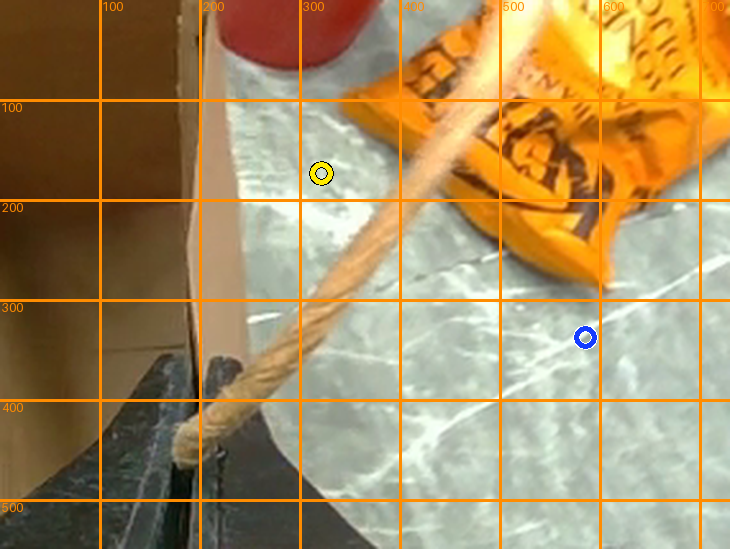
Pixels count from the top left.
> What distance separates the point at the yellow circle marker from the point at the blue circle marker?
17.0 cm.
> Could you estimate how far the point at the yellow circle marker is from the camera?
53.6 cm.
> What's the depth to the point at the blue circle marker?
56.8 cm.
